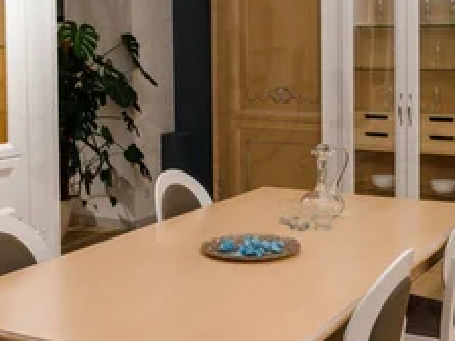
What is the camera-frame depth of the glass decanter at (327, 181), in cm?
320.7
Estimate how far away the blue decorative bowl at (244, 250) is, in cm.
270.7
